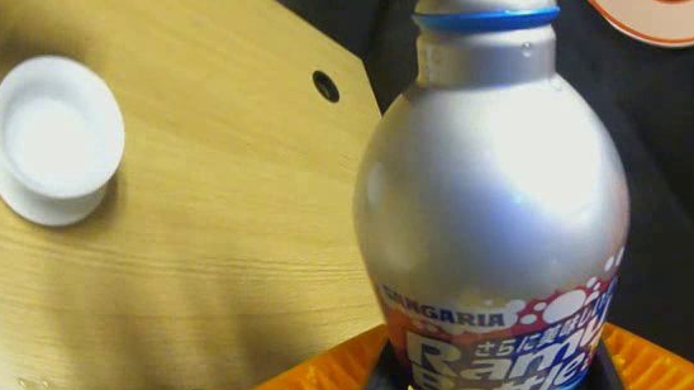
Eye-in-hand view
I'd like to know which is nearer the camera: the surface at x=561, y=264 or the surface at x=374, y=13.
surface at x=561, y=264

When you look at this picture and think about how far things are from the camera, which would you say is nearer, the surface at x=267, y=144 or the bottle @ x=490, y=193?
bottle @ x=490, y=193

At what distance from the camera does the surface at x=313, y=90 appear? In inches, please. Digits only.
20.1

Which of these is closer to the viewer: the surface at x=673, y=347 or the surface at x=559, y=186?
surface at x=559, y=186

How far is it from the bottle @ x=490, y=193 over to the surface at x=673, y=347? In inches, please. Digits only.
14.5

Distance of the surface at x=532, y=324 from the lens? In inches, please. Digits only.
3.0

